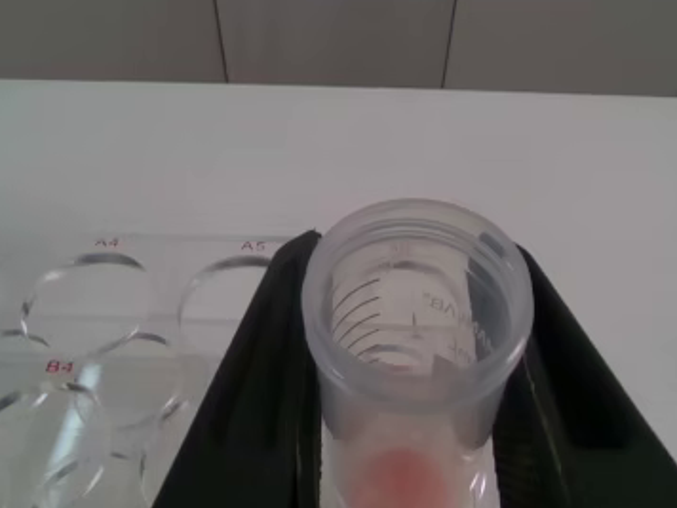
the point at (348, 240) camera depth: 9.7cm
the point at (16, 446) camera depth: 18.1cm
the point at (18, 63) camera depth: 89.1cm
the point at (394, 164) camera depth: 27.1cm
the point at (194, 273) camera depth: 23.2cm
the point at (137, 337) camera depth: 20.9cm
